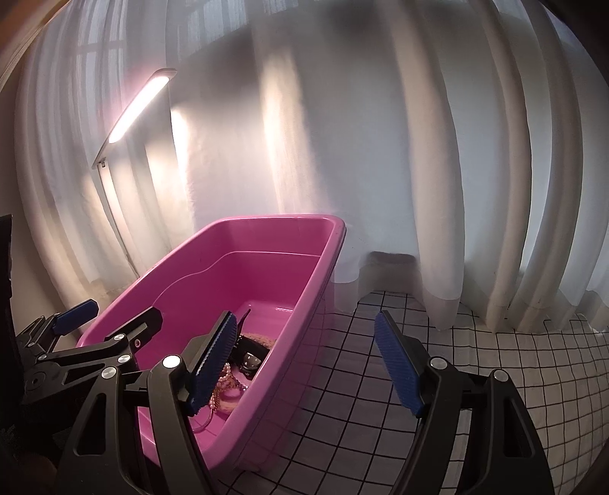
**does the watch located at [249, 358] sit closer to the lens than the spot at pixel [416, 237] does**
yes

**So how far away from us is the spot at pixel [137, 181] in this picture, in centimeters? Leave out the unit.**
49

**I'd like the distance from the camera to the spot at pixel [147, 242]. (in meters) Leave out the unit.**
0.55

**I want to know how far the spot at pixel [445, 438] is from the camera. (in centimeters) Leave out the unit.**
4

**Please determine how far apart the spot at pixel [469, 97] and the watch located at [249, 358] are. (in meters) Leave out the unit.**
0.53

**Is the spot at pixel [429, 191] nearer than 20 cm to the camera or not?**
no

